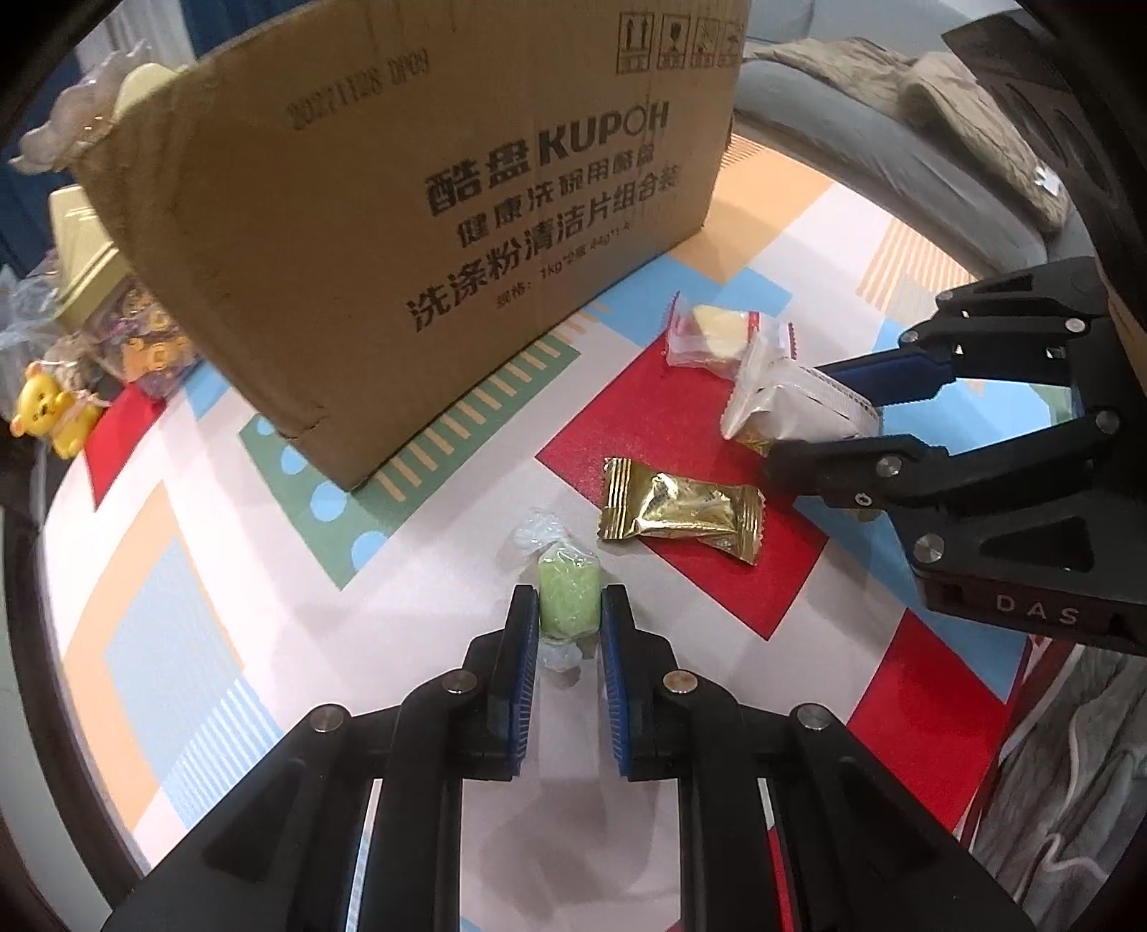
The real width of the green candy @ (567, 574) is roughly 17 mm.
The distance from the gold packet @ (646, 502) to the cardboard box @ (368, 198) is 120 mm.
